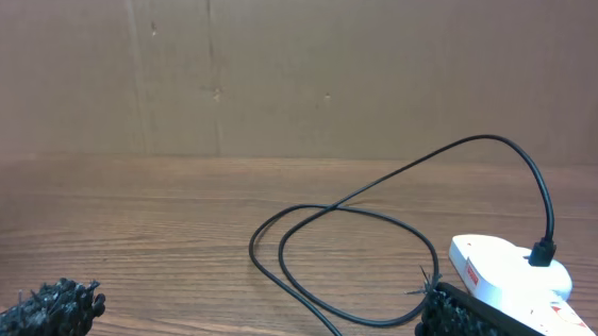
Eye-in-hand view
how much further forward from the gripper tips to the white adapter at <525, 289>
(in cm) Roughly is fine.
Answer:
About 13 cm.
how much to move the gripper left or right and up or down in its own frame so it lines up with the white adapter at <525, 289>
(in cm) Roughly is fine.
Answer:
Go 20 cm to the right and 12 cm down.
